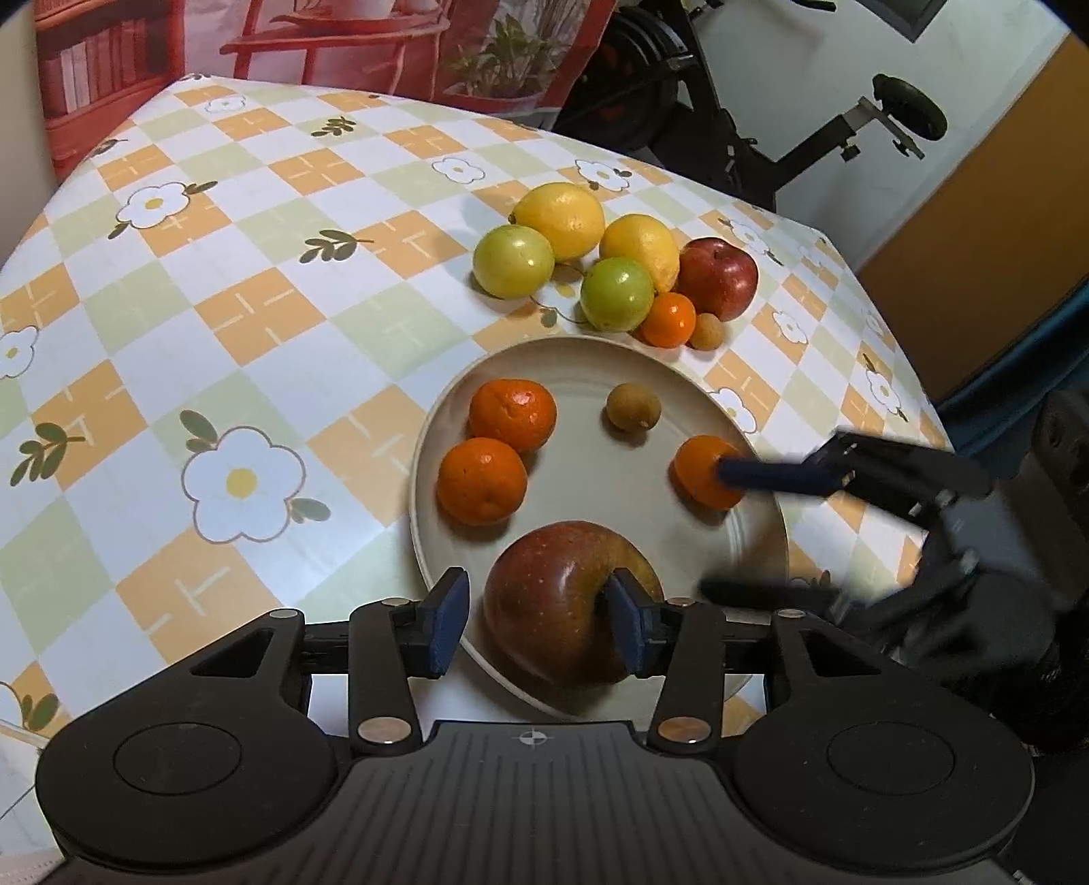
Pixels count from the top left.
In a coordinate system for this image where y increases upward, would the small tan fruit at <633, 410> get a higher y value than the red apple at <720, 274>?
no
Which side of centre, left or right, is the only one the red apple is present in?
right
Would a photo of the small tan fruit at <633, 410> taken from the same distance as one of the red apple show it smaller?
yes
